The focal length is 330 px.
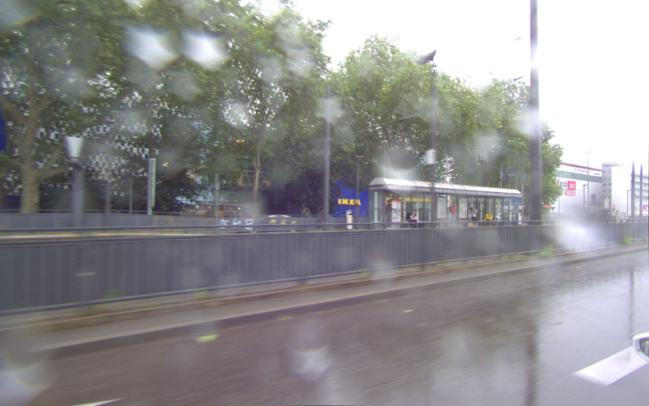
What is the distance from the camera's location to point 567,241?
34.9 ft

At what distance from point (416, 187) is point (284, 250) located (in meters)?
19.0

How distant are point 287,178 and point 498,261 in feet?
120

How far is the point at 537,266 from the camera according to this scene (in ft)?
26.8

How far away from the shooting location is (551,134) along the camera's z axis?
152 ft

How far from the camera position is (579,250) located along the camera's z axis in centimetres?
1053

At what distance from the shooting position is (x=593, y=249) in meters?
10.8

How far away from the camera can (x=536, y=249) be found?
9452mm

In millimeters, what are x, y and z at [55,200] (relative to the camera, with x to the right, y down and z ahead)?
(-25092, -485, 30734)

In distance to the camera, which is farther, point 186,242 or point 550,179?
point 550,179

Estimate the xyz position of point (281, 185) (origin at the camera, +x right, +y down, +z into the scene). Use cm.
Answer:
(-726, -314, 5342)

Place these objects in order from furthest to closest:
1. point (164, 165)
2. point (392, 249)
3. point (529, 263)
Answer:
point (164, 165), point (529, 263), point (392, 249)

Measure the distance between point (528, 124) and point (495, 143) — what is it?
40053mm

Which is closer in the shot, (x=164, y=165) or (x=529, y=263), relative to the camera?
(x=529, y=263)

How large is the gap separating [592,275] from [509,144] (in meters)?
34.8

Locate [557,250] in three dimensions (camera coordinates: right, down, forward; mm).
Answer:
(6952, 1302, 10043)

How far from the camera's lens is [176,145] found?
42.0 meters

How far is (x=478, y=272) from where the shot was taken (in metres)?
6.95

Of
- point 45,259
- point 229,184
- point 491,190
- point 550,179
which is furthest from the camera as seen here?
point 550,179

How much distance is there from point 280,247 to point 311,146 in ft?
118

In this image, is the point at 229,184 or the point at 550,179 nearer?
the point at 229,184

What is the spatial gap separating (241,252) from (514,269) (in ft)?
21.0

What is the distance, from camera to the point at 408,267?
6628mm
